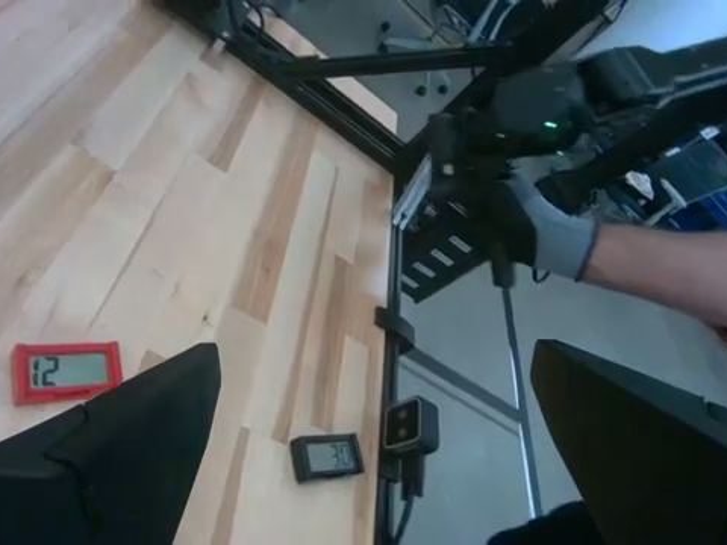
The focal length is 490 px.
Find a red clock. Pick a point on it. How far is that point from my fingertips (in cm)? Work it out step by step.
Where the fingertips would meet: at (383, 363), depth ≈ 11.0 cm
Red clock: at (59, 371), depth ≈ 31.7 cm
Ahead = object depth - fingertip depth = 31.7 - 11.0 = 20.7 cm
Right of the fingertips ≈ -19.1 cm
Down from the fingertips ≈ 4.2 cm
Distance = sqrt(ahead^2 + right^2 + down^2) = sqrt(20.7^2 + (-19.1)^2 + 4.2^2) = 28.5 cm
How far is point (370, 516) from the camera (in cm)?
42.5
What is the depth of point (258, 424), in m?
0.402
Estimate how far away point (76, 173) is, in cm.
41.3
